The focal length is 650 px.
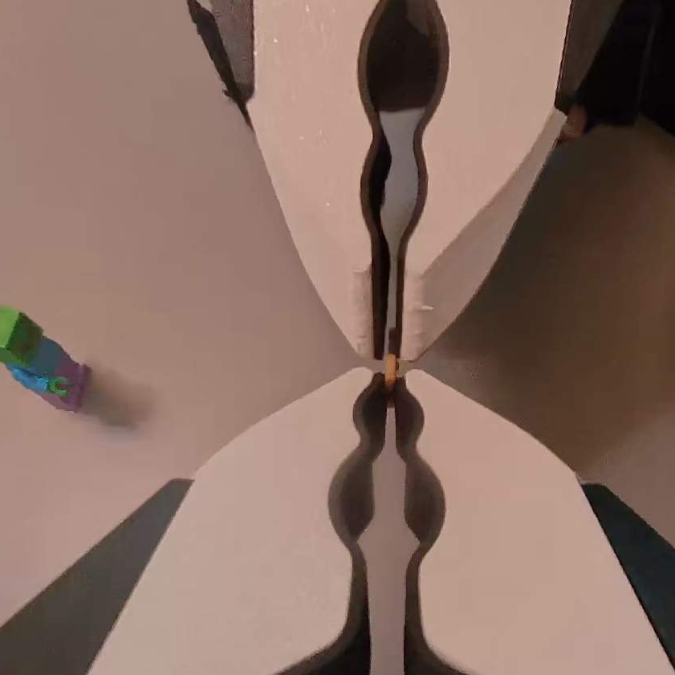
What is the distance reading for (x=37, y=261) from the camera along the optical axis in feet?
0.829

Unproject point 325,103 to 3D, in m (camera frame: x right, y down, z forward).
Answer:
(-0.001, -0.043, 0.133)

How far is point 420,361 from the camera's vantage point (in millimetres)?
206

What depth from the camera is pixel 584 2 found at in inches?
4.84

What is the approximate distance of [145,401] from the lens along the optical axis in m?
0.217

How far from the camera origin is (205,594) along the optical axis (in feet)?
0.245

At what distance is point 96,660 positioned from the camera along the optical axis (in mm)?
67

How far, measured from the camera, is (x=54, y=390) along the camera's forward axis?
0.197 meters

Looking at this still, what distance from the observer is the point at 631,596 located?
7.1 cm

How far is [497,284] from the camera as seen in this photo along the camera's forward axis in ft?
0.704

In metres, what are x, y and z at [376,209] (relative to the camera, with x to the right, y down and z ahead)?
(0.009, -0.025, 0.138)
